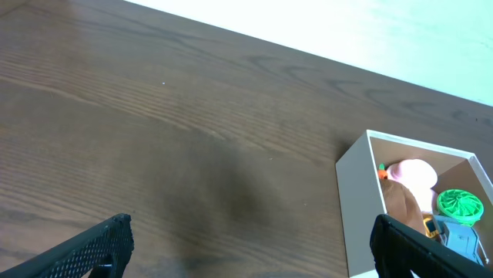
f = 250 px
Aligning the TCP with the green round toy requires a shift to the right.
Along the gripper's pointing direction, the green round toy lies ahead of the fingertips by 205 mm.
